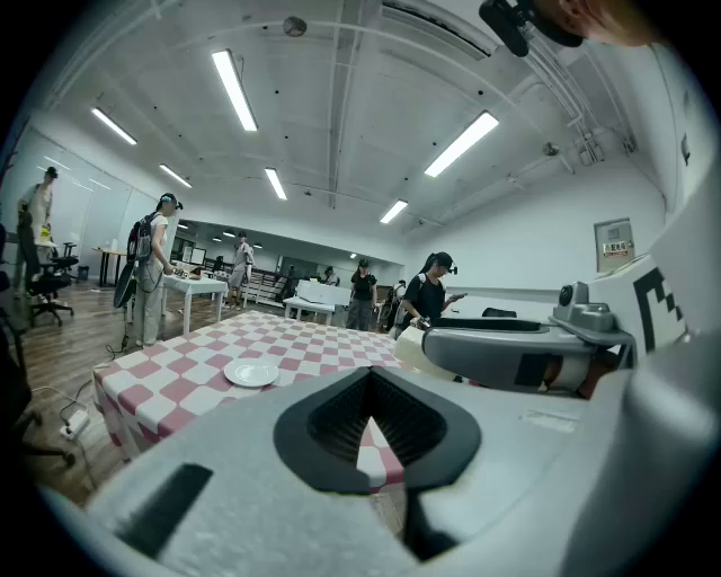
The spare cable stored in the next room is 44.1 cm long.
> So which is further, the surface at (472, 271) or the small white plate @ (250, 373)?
the surface at (472, 271)
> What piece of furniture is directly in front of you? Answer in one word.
Table
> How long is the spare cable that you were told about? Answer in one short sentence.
The spare cable is 44.1 cm long.
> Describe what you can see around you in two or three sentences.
A white plate sits on a table covered with a pink and white checkered cloth, just beyond the gripper. Several people wearing caps or headgear stand around a large room with a wooden-look floor and bright ceiling lights. Other tables and some office chairs are visible further back.
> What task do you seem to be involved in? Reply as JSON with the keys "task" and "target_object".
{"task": "probably a tabletop handling task with a gripper", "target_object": "probably the white plate"}
